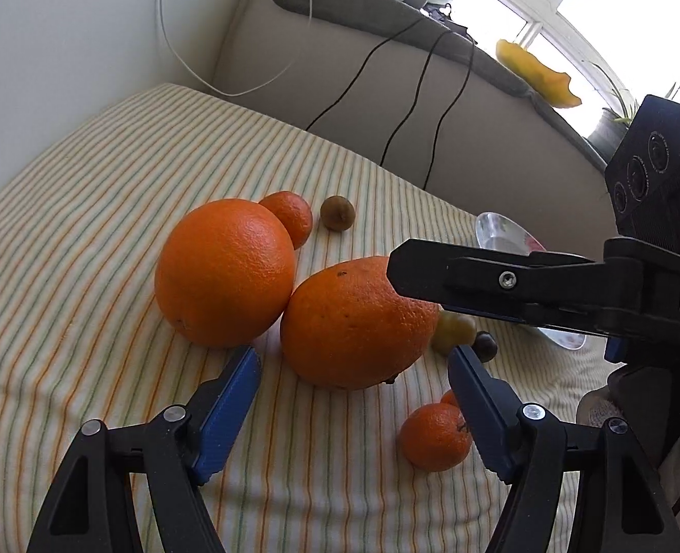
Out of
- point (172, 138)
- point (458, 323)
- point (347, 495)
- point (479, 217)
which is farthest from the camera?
point (479, 217)

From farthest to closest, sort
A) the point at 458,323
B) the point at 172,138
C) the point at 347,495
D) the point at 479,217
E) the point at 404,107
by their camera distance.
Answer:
the point at 404,107
the point at 479,217
the point at 172,138
the point at 458,323
the point at 347,495

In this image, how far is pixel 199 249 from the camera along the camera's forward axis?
111mm

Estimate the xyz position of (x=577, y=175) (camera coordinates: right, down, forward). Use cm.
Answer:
(45.4, -19.1, 45.6)

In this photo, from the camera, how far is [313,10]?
32.6cm

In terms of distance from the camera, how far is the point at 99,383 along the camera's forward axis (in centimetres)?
10.3

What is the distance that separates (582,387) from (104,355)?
408mm

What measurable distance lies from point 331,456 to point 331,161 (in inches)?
10.28

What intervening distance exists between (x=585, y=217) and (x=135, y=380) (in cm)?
75.7

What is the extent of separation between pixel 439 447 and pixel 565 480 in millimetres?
168

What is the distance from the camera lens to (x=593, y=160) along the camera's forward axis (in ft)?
1.393

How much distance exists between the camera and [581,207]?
0.502 metres

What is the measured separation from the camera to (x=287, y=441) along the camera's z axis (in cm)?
12.8

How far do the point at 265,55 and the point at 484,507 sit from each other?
0.568 m

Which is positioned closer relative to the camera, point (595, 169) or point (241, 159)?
point (241, 159)

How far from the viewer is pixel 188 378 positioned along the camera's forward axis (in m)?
0.127

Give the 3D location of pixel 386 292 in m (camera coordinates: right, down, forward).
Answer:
(0.017, 0.006, 0.118)

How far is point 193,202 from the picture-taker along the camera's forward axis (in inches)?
7.60

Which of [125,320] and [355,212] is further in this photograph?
[355,212]

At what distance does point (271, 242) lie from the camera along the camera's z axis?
0.129 metres

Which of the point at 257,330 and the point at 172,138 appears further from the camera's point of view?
the point at 172,138

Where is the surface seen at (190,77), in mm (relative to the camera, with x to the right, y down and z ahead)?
(-217, -278, 344)

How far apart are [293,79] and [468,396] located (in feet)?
1.541
